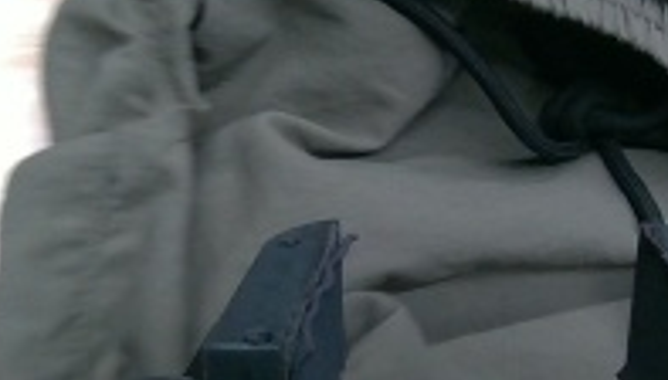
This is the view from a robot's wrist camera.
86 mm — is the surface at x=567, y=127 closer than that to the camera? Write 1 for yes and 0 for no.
0

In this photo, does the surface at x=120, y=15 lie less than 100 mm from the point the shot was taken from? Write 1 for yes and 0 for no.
0

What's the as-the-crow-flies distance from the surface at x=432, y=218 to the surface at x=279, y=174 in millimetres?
41

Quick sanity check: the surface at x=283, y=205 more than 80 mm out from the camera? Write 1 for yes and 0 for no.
1

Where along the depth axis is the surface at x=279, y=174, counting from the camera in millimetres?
192

